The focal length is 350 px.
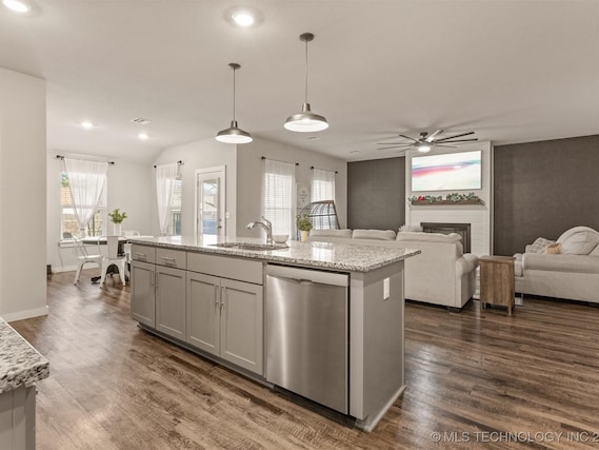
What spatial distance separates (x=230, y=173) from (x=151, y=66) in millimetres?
3029

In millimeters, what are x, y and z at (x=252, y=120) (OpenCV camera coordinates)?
(-767, -1671, 5556)

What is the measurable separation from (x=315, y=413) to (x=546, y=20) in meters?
3.38

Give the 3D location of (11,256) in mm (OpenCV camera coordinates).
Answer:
(-3172, 347, 3705)

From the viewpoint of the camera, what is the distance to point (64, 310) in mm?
4149

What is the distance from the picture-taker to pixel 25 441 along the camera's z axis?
66cm

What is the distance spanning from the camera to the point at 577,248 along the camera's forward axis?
4.78 m

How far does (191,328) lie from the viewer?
2869 millimetres

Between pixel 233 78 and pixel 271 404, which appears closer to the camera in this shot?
pixel 271 404

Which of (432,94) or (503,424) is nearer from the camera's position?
(503,424)

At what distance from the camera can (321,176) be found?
8.67 metres

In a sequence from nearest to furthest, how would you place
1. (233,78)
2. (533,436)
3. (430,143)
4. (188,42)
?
(533,436)
(188,42)
(233,78)
(430,143)

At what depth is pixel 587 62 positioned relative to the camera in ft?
11.7

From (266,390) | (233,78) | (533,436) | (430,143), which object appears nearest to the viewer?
(533,436)

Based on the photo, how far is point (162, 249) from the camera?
10.4 ft

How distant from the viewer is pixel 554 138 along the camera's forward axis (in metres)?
7.00

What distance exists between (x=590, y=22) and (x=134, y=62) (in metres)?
4.01

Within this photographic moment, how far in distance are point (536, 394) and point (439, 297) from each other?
6.64ft

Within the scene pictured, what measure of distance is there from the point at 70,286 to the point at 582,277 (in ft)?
24.5

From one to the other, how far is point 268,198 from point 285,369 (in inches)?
203

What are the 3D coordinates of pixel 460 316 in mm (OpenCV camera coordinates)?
(1859, 1061, 4111)

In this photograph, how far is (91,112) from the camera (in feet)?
16.7

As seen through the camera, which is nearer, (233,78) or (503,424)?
(503,424)
